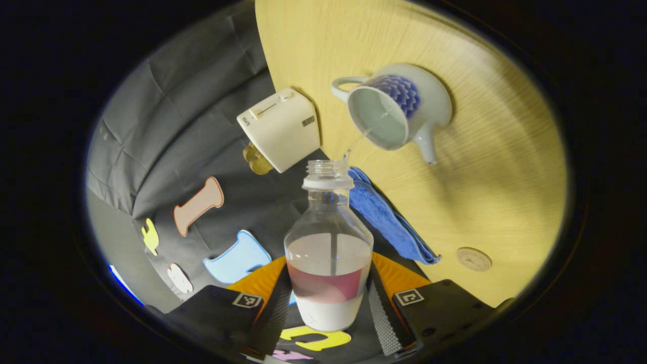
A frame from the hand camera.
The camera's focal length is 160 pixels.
**Question:** Camera-to-surface at (262, 247) range? Give it in cm. Digits only.
**Answer:** 46.1

**Question:** The surface at (297, 280) closer than 20 cm to the lens?
**Answer:** Yep

**Question:** Pick the farther one: the surface at (230, 173) or the surface at (380, 75).
**Answer:** surface at (230, 173)

**Question:** Roughly how far is the surface at (297, 280) from the surface at (348, 268) in the actual scene? Give it in cm. Digits only.
**Answer:** 3.8

**Question:** How distant is the surface at (262, 247) from the surface at (380, 75)? Give it in cm. Digits only.
**Answer:** 54.8

**Question:** Depth comparison between the surface at (249, 83) and the surface at (355, 117): which is farther?
**Answer:** surface at (249, 83)

**Question:** Are the camera and the surface at (348, 268) less than 5 cm apart?
**Answer:** Nope

